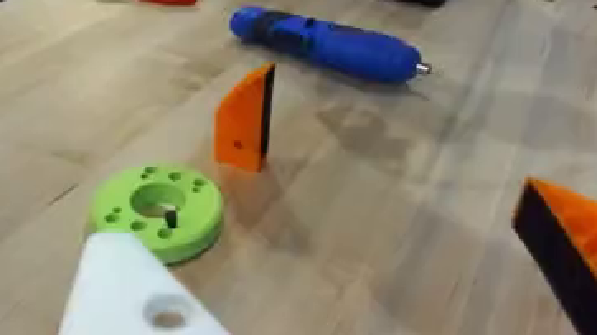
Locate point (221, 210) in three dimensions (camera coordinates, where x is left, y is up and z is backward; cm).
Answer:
(5.4, -3.0, -41.4)

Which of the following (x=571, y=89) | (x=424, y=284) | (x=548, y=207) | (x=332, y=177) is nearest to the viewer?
(x=548, y=207)

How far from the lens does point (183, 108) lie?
0.54 metres

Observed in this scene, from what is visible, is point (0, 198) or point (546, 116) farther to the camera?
point (546, 116)

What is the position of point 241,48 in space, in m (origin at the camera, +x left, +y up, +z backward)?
(0.063, 0.130, -0.653)

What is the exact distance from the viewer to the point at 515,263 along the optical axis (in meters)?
0.42

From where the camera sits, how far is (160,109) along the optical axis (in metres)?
0.54

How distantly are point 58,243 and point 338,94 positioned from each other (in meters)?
0.31

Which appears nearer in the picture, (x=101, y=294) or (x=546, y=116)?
(x=101, y=294)

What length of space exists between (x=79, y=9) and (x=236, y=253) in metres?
0.45

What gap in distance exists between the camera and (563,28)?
786 mm

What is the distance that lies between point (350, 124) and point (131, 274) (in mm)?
419

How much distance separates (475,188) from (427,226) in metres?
0.07

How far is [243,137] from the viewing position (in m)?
0.46

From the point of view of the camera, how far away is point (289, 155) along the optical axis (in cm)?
49.9

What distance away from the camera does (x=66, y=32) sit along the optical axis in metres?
0.65

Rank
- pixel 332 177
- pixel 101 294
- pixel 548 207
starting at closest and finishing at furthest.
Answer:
pixel 101 294 → pixel 548 207 → pixel 332 177

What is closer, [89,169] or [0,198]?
[0,198]

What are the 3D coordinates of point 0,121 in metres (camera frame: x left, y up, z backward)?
(0.257, 0.040, -0.497)

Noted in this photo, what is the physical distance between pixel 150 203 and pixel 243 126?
0.09 m

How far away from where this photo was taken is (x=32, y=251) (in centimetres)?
38.1

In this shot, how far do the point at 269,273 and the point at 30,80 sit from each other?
33.0 cm

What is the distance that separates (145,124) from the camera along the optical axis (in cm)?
51.4
